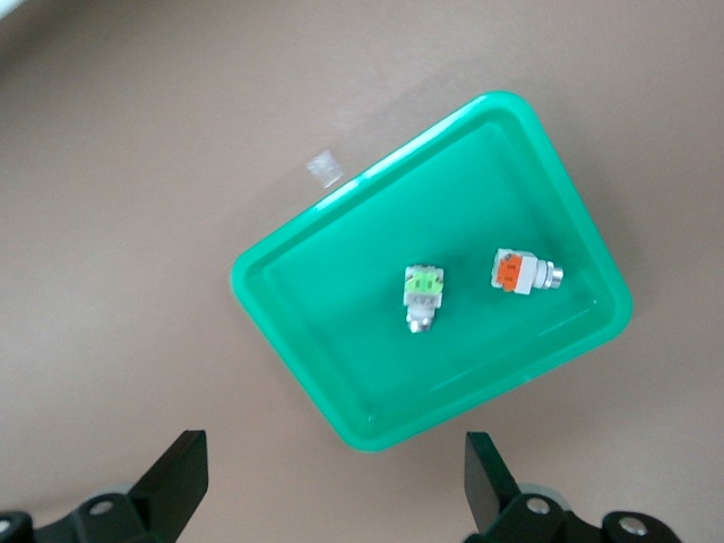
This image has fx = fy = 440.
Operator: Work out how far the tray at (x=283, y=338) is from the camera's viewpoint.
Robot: Somewhere near 45.8 centimetres.
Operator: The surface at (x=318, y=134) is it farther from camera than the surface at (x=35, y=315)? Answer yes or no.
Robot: No
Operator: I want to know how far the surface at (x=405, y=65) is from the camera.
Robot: Maybe 39.7 centimetres.
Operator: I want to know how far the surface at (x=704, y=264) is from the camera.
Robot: 41.8 centimetres from the camera.
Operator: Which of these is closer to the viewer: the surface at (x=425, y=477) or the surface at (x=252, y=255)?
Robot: That's the surface at (x=252, y=255).
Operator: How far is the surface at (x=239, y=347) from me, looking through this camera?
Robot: Close to 49.8 centimetres.
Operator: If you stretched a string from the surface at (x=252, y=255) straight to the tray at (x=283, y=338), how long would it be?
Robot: I'd say 9.3 centimetres.
